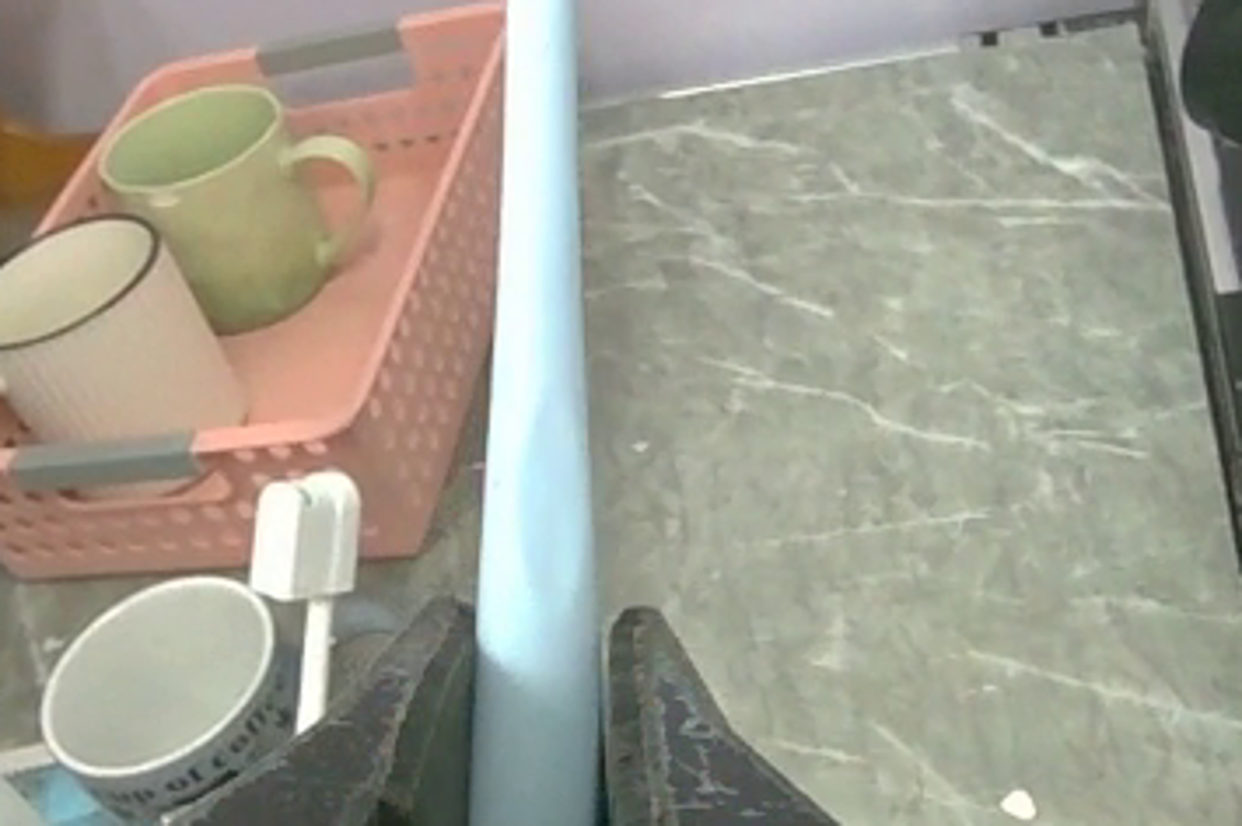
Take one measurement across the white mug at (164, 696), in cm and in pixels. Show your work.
Physical size: about 6.7 cm
Opposite edges: (60, 762), (274, 628)
Size in pixels = sqrt((274 - 60)^2 + (762 - 628)^2) = 252 px
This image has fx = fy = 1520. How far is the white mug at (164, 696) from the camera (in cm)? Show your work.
Depth = focal length * physical size / size in pixels = 1520 * 6.7 / 252 = 40.4 cm
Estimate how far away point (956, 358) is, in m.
0.584
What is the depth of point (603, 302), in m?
0.671
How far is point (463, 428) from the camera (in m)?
0.626
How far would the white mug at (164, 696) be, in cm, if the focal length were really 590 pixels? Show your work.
Depth = focal length * physical size / size in pixels = 590 * 6.7 / 252 = 15.7 cm
